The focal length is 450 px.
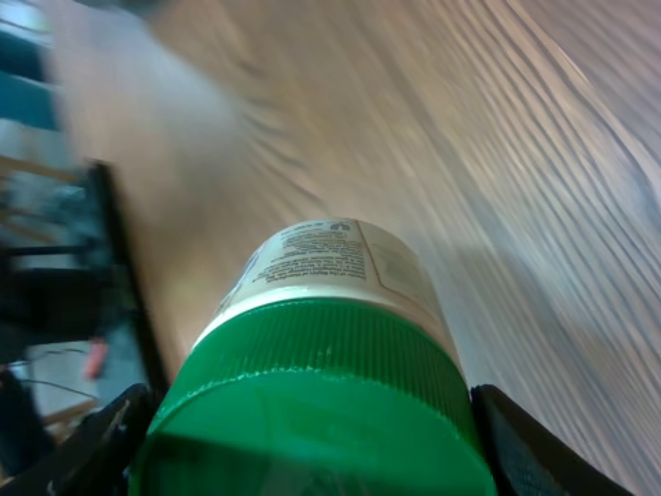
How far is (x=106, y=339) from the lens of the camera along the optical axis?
1.292 ft

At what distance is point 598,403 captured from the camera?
0.695 feet

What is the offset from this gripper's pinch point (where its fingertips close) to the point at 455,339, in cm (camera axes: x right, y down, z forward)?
(7.1, 1.7, 15.7)

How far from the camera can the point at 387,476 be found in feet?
0.241

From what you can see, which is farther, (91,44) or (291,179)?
(91,44)

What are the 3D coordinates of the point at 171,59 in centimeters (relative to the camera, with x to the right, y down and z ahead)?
(-15.0, -17.7, 41.7)

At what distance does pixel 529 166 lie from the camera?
23.7 centimetres

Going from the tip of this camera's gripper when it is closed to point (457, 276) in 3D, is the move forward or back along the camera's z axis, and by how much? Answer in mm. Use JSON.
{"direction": "forward", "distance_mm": 158}

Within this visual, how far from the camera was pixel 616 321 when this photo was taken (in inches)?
8.29

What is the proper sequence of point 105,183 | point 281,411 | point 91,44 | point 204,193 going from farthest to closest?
point 91,44, point 105,183, point 204,193, point 281,411

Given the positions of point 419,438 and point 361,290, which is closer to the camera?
point 419,438

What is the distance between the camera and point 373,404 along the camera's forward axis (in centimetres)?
6.9

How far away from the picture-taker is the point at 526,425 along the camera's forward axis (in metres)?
0.075

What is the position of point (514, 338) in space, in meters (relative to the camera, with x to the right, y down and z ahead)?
(0.096, 0.047, 0.235)

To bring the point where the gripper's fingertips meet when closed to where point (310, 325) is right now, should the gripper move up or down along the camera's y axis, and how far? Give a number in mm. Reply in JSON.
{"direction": "up", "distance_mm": 21}

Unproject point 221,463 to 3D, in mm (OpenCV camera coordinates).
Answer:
(-18, 36, 74)

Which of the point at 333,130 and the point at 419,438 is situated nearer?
the point at 419,438

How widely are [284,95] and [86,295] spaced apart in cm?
23.8

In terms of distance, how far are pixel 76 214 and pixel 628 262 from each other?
1.525ft

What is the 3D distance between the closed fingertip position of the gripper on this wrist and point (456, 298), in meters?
0.174

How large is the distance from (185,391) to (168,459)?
0.013 meters

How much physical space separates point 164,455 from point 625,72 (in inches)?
9.97

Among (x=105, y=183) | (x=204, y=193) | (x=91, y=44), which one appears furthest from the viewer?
(x=91, y=44)

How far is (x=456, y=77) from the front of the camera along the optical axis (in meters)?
0.263

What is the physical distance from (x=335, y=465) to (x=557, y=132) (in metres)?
0.218

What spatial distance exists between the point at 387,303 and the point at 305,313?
18mm

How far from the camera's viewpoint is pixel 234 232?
35.3cm
